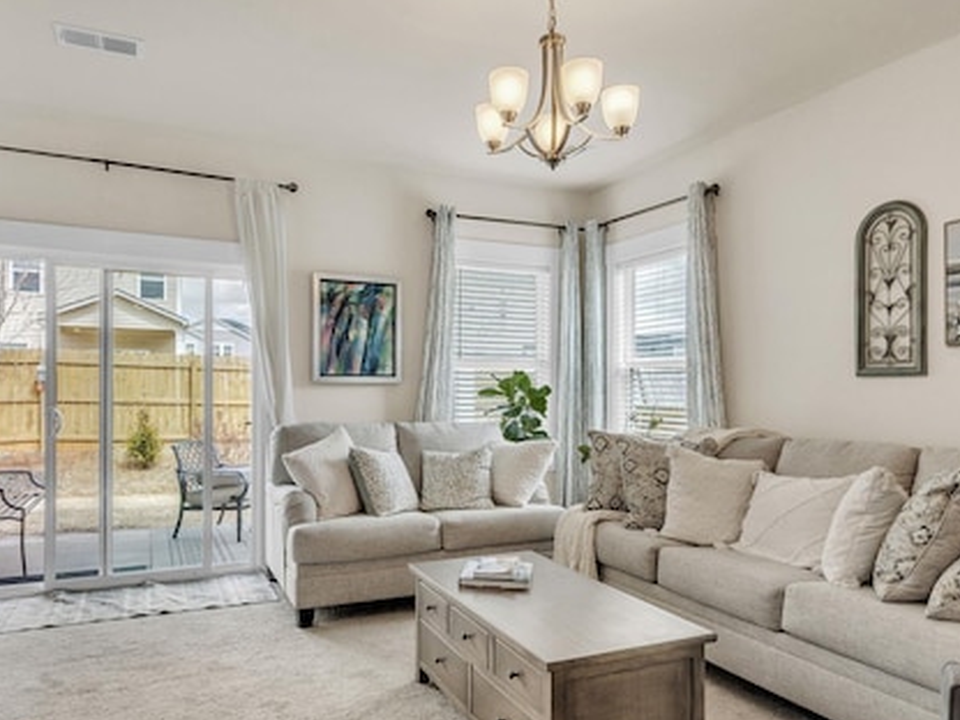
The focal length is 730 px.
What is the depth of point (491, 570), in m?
2.682
